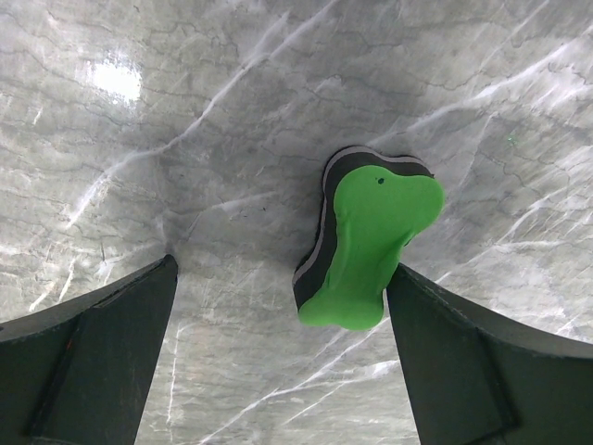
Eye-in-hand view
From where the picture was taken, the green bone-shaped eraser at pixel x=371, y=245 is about 12.7 centimetres away.
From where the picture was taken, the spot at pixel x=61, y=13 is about 9.9 centimetres away.
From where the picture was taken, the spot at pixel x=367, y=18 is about 10.3 centimetres away.
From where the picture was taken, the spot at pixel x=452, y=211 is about 14.4 centimetres away.
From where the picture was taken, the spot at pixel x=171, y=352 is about 18.6 centimetres away.
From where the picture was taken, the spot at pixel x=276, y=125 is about 12.0 centimetres away.
